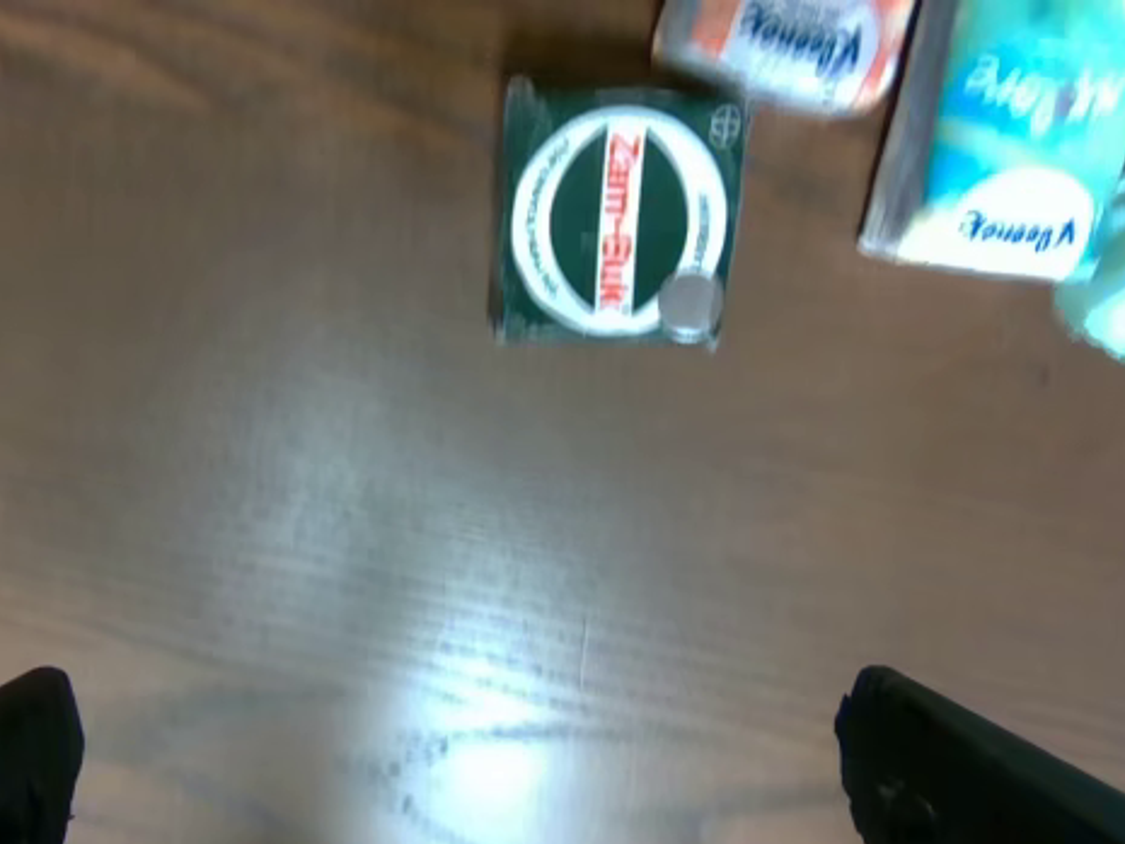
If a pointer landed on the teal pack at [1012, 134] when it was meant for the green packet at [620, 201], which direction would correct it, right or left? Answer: left
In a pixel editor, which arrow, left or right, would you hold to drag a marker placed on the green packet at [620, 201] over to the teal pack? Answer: right
